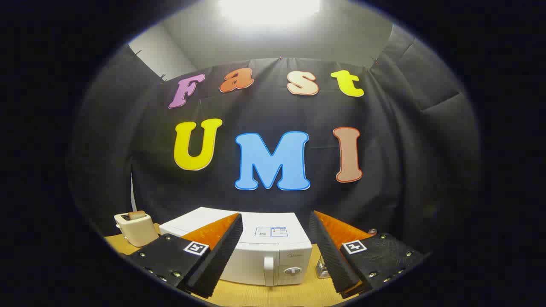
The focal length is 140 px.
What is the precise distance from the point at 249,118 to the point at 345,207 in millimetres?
642

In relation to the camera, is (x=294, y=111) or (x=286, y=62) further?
(x=286, y=62)

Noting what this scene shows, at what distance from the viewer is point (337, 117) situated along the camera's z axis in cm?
60.2

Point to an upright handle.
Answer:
(269, 269)

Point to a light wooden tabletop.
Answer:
[264, 293]

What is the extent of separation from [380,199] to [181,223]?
2.670 feet

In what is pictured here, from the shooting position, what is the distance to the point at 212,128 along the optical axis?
624mm

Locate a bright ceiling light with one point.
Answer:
(269, 10)

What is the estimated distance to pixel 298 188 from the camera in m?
0.557

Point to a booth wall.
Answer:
(405, 140)

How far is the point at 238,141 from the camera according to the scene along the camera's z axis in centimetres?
60.4

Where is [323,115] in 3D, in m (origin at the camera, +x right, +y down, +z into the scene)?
(0.218, -0.234, 0.607)

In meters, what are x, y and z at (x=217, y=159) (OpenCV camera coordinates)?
(-0.269, 0.004, 0.595)

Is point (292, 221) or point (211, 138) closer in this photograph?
point (292, 221)

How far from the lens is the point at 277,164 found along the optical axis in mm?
577

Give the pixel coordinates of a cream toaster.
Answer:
[135,229]

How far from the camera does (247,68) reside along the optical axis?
0.700m

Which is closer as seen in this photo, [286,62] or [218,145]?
[218,145]

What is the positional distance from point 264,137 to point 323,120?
28.4 centimetres

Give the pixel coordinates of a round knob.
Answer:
[292, 271]

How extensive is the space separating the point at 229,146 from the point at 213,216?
0.354 m

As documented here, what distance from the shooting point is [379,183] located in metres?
0.529

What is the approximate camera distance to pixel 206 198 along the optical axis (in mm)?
570
